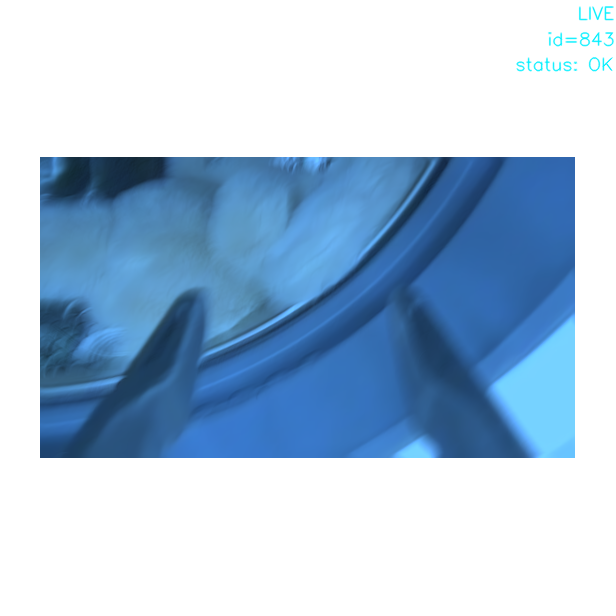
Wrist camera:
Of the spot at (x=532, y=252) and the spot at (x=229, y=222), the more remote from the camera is the spot at (x=229, y=222).
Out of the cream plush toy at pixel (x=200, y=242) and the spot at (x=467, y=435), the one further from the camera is the cream plush toy at pixel (x=200, y=242).
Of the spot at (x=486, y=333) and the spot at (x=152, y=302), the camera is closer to the spot at (x=486, y=333).
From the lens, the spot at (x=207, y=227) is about 26.0cm away.
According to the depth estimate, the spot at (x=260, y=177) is 26.2cm from the camera.
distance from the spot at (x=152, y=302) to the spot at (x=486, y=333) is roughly 17.3cm
